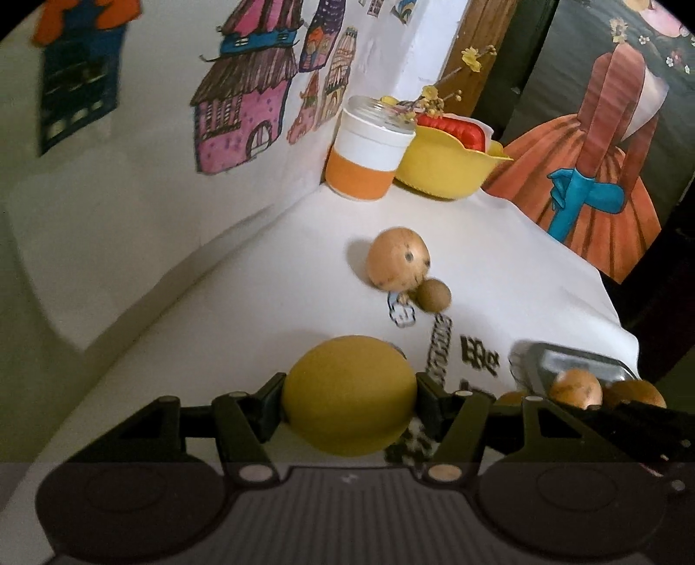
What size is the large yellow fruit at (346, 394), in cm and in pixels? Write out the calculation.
Physical size ≈ 5.4 cm
Endpoints: (284, 383), (413, 407)
Size in pixels = √((413 - 284)² + (407 - 383)²) = 131 px
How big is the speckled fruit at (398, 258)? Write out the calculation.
Physical size ≈ 4.9 cm
Endpoints: (398, 227), (398, 291)
Size in pixels = 291 - 227 = 64 px
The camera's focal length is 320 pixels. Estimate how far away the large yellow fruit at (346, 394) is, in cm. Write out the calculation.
Distance from the camera = focal length × physical size / size in pixels = 320 × 5.4 / 131 = 13.2 cm
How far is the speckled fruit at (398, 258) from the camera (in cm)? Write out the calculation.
Distance from the camera = focal length × physical size / size in pixels = 320 × 4.9 / 64 = 24.5 cm
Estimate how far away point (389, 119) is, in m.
0.31
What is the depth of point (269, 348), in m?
0.19
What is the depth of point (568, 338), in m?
0.29
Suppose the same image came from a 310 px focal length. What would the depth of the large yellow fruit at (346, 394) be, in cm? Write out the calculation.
Distance from the camera = focal length × physical size / size in pixels = 310 × 5.4 / 131 = 12.8 cm
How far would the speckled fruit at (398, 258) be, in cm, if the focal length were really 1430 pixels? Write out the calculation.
Distance from the camera = focal length × physical size / size in pixels = 1430 × 4.9 / 64 = 109.5 cm
